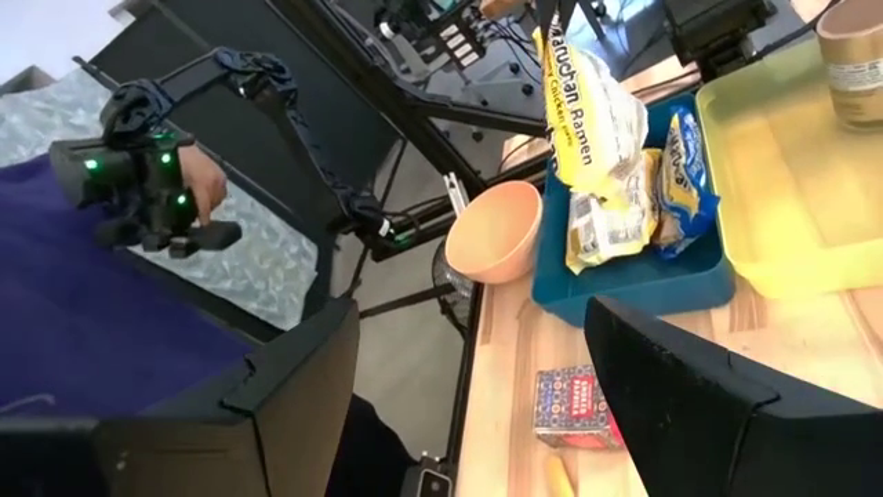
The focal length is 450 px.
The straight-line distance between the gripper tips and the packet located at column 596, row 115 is 21.0 cm.
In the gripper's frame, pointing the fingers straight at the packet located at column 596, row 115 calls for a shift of 8.5 cm right and 3.4 cm up.
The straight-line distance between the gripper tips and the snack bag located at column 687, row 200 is 38.7 cm.
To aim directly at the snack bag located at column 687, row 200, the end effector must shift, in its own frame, down.
